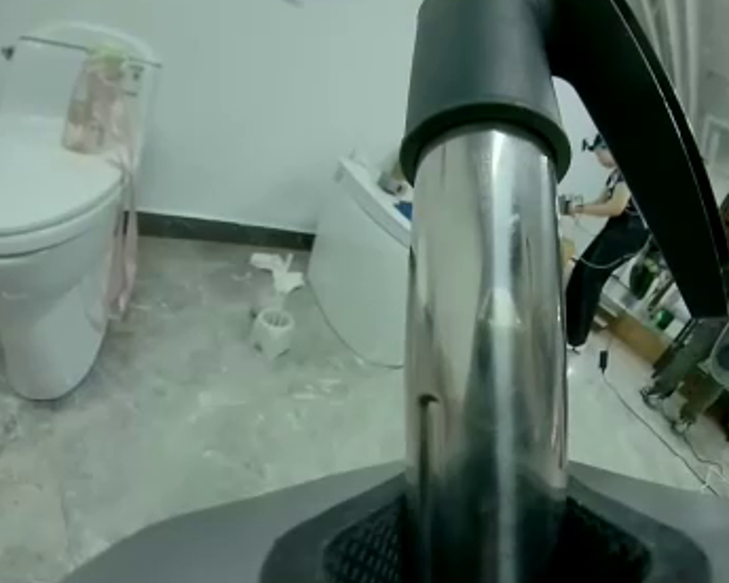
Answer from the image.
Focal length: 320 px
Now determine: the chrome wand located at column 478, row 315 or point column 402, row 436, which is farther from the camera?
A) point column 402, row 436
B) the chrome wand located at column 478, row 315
A

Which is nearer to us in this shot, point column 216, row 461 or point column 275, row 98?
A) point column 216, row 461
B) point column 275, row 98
A

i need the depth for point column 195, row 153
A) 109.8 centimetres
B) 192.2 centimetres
A

